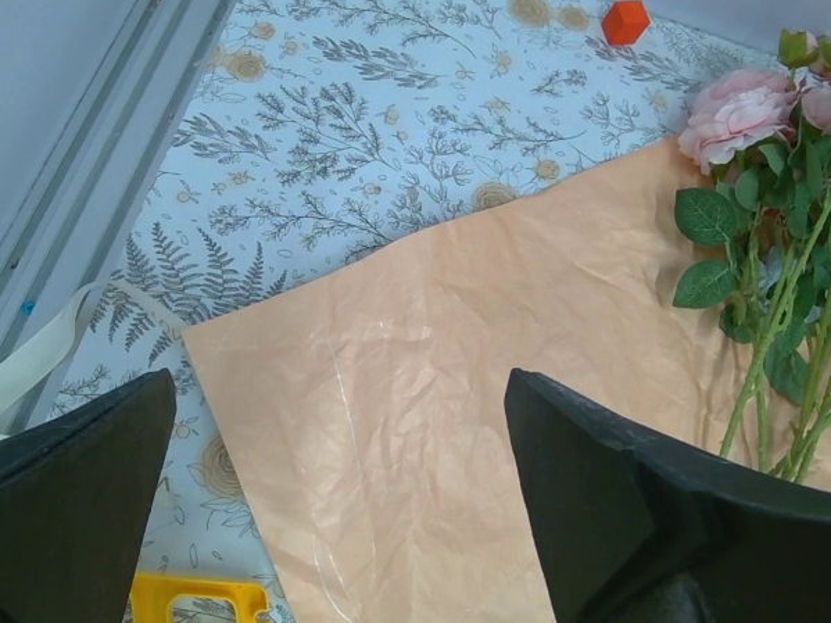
how far left or right do the fingers have to go to be in line with the paper at pixel (354, 369)
(Unit: cm)
right 0.7cm
Along the direction of approach, how far does the paper at pixel (354, 369) lie ahead of the tips? (Unit: cm)
about 13.3cm
